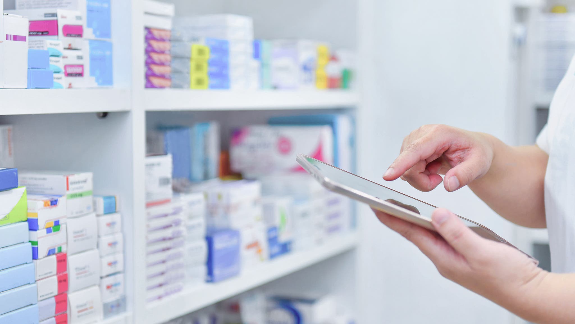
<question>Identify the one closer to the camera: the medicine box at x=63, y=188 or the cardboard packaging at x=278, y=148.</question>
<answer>the medicine box</answer>
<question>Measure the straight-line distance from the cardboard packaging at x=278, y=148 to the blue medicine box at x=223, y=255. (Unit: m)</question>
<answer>0.30 m</answer>
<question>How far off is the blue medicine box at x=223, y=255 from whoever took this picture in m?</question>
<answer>1.23 m</answer>
